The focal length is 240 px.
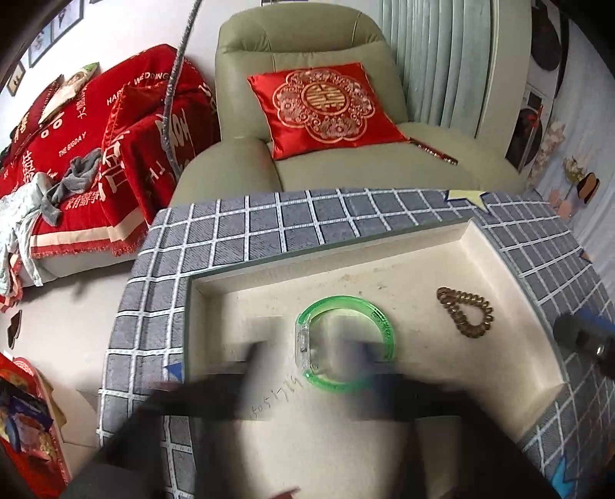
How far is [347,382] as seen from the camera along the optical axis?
0.503 feet

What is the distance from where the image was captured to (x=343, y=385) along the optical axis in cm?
15.2

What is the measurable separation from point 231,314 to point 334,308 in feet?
0.285

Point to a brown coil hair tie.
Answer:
[465,317]

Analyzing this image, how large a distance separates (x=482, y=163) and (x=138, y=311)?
2.746ft

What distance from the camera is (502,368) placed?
143mm

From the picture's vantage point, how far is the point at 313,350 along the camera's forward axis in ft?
0.560

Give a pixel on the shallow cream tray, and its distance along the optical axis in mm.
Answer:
[384, 276], 212 mm

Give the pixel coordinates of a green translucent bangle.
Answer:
[346,342]

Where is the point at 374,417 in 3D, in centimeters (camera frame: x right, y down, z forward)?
(4.5, 10.9, 13.5)

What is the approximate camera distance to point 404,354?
16.4cm

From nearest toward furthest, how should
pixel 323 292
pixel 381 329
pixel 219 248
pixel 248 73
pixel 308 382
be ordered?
1. pixel 308 382
2. pixel 381 329
3. pixel 323 292
4. pixel 219 248
5. pixel 248 73

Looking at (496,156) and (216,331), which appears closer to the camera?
(216,331)

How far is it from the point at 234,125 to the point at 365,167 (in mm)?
536

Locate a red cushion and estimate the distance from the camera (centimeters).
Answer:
[323,108], 58.8 centimeters

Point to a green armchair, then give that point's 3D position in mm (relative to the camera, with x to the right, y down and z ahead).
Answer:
(346, 161), at (92, -254, 557)

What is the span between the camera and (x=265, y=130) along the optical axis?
73.8cm

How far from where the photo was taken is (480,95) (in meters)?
0.563

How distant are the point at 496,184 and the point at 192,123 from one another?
116.0cm

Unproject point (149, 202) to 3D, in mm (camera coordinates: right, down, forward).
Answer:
(-466, -174, 557)

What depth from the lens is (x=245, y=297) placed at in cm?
20.3

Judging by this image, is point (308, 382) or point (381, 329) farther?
point (381, 329)
